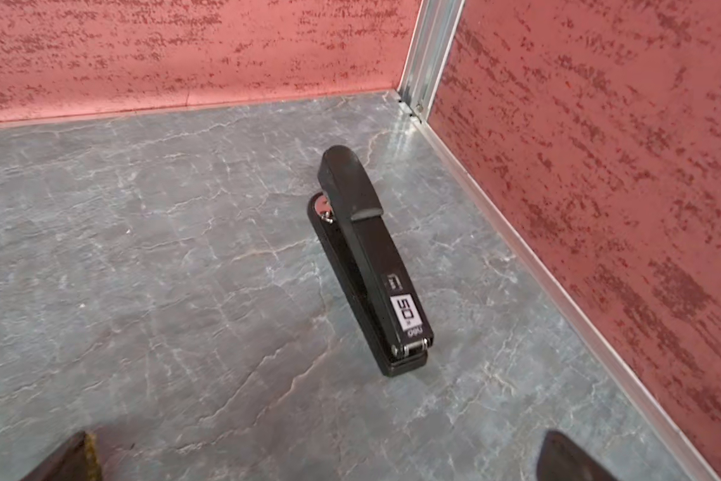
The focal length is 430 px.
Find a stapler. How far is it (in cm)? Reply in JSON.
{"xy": [371, 268], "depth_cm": 26.8}
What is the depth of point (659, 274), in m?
0.314
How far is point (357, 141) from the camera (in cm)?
42.7
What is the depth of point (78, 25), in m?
0.373
